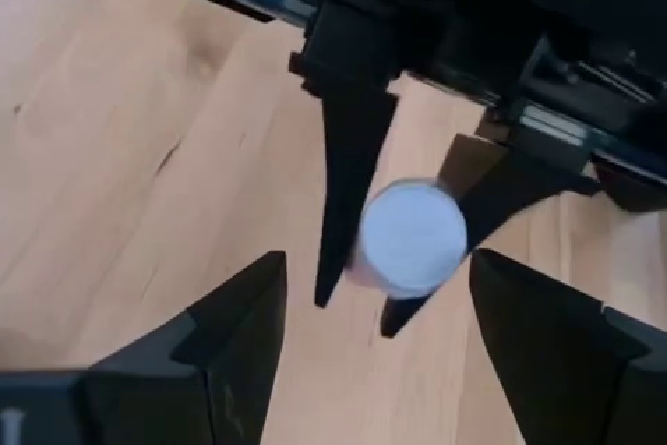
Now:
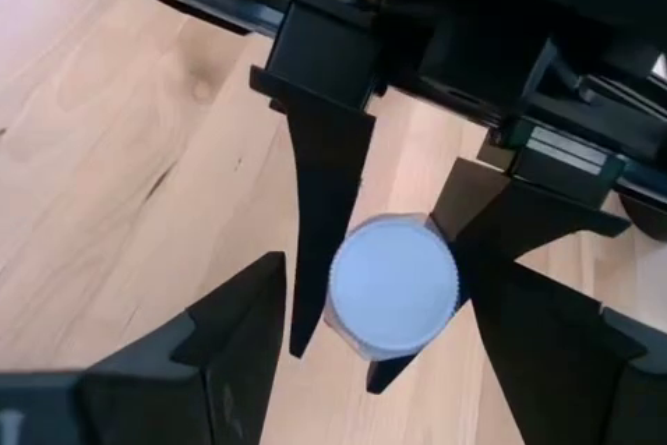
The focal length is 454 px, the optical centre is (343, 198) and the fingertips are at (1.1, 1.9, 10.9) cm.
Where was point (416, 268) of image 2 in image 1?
[432, 222]
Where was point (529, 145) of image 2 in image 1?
[522, 121]
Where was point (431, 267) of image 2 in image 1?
[444, 221]
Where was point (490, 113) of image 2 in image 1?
[491, 94]
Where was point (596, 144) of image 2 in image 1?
[578, 120]
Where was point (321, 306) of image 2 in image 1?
[344, 260]
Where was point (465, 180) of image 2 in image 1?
[466, 151]
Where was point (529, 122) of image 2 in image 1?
[523, 101]
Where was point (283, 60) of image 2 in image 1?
[318, 47]
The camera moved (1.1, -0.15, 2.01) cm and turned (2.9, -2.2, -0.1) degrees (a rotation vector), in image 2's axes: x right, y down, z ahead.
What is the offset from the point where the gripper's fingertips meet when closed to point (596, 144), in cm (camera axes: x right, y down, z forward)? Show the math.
In image 1: (578, 120)
Lens distortion: small
With the camera's turn undone = (578, 120) rotated by (-2.9, 2.2, 0.1) degrees = (599, 143)
Parallax in x = 599 - 596 = 3 px, too small to triangulate
Depth by eye ≈ 10.3 cm
Right of the camera = (x - centre x) * depth / focal length = (596 - 343) * 10.3 / 454 = 5.7 cm
Down from the camera = (y - centre y) * depth / focal length = (144 - 198) * 10.3 / 454 = -1.2 cm
Offset = (right, down, depth) - fingertips = (5.7, -1.2, 10.3) - (1.1, 1.9, 10.9) = (4.6, -3.1, -0.6) cm
If I closed now, would that point be between the fingertips? no
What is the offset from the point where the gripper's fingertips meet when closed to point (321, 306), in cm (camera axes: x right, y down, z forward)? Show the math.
In image 1: (344, 260)
Lens distortion: small
With the camera's turn undone = (344, 260) rotated by (-2.9, 2.2, 0.1) degrees = (361, 284)
Parallax in x = 361 - 321 = 40 px
Pixels from centre = 361 - 343 = 18 px
Depth = (focal length * move right - pixels from centre * move ahead) / parallax = (454 * 1.1 - 18 * 2.01) / 40 = (499.4 - 36.18) / 40 = 463.22 / 40 = 11.6 cm
Right of the camera = (x - centre x) * depth / focal length = (321 - 343) * 11.6 / 454 = -0.6 cm
Down from the camera = (y - centre y) * depth / focal length = (306 - 198) * 11.6 / 454 = 2.8 cm
Offset = (right, down, depth) - fingertips = (-0.6, 2.8, 11.6) - (1.1, 1.9, 10.9) = (-1.7, 0.9, 0.7) cm
If I closed now, would that point be between the fingertips? maybe
